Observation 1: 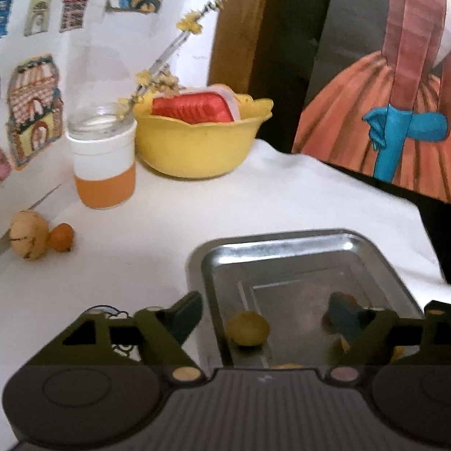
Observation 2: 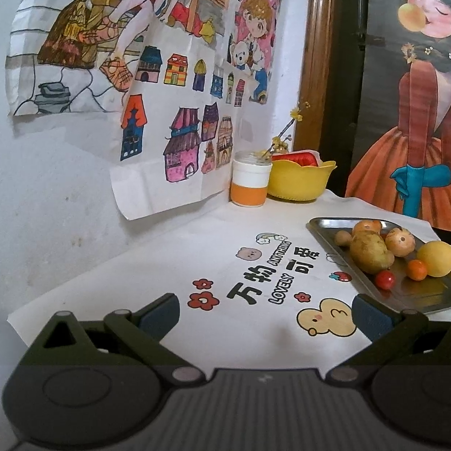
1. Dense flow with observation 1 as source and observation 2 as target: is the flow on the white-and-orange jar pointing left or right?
Right.
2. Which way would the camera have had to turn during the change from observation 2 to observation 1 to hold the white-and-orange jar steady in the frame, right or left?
Left.
